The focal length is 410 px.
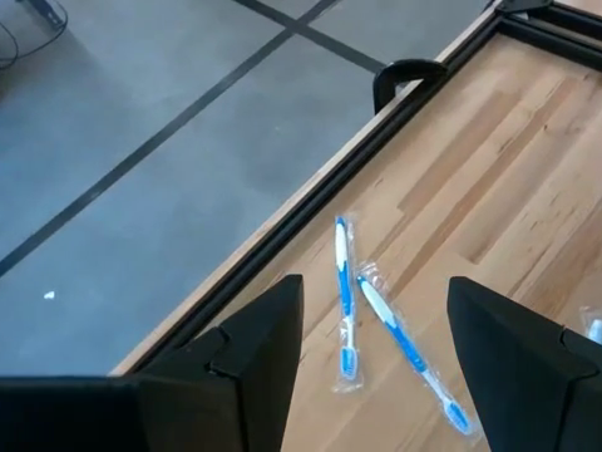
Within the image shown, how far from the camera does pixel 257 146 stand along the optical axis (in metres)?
1.77

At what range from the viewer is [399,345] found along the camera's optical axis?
400mm

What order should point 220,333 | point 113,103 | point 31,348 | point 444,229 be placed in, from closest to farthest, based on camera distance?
point 220,333 → point 444,229 → point 31,348 → point 113,103

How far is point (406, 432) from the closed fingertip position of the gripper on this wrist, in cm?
31.5

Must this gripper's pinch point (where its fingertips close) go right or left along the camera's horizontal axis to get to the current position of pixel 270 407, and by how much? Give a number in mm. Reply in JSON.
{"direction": "left", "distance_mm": 26}

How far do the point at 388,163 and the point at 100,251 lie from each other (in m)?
1.46

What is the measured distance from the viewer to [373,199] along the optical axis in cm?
49.4

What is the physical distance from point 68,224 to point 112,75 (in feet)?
3.01

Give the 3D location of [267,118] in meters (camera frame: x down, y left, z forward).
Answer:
(-0.480, 0.144, 1.843)

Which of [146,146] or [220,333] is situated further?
[146,146]

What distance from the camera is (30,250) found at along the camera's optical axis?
5.692 ft

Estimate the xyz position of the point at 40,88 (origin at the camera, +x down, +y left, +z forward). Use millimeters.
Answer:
(-736, 1387, 2296)

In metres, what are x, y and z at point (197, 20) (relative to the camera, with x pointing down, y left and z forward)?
(-1.152, 0.575, 2.337)

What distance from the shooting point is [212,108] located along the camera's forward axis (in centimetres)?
195.5

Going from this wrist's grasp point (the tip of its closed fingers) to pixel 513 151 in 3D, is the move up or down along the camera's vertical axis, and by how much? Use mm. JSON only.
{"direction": "up", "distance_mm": 113}

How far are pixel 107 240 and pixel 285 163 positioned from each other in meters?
0.77

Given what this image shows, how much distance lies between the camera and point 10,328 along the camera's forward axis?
1560 millimetres

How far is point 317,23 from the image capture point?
2.12 meters

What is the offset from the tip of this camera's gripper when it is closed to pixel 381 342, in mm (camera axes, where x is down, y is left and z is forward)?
(98, -63, 299)

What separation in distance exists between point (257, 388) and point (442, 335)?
0.37 meters

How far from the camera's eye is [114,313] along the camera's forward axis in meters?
1.50

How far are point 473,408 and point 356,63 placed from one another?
1.82 m

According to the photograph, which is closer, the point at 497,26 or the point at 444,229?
the point at 444,229

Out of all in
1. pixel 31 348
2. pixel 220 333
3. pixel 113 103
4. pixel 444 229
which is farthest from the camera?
pixel 113 103

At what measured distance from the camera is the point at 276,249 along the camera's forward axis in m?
0.48

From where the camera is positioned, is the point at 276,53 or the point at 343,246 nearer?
the point at 343,246

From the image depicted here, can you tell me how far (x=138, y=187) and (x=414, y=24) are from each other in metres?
1.51
